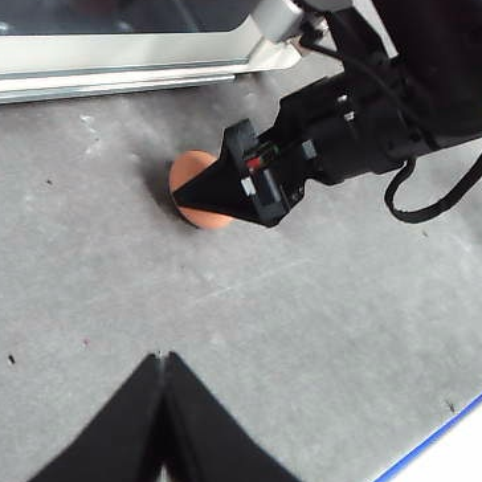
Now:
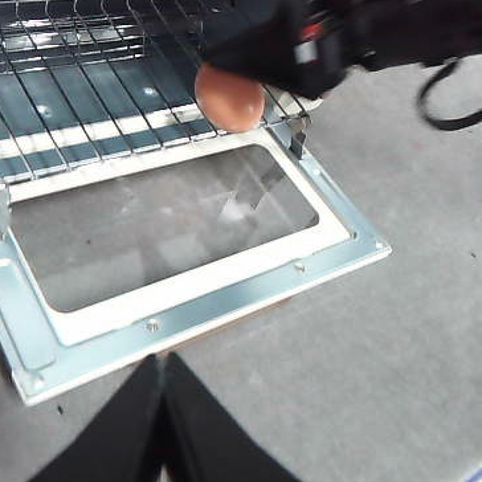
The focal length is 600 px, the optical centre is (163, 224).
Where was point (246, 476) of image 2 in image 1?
on the gripper
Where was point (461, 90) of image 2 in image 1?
hidden
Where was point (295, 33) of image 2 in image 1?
moved
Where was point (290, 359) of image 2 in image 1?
[252, 322]
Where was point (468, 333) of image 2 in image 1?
[418, 309]
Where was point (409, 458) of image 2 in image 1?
[362, 428]
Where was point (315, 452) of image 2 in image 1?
[274, 417]
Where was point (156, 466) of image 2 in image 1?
on the gripper
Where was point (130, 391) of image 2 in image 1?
on the gripper
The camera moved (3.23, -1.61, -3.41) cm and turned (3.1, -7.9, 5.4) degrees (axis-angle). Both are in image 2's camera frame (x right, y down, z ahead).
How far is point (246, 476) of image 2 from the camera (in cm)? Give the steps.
Match in image 1: it moves with the camera, so can't triangulate
Depth by eye ~ 7.5 cm
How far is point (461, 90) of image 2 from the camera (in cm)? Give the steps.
Match in image 1: hidden, so can't triangulate
Depth by eye ~ 71.5 cm
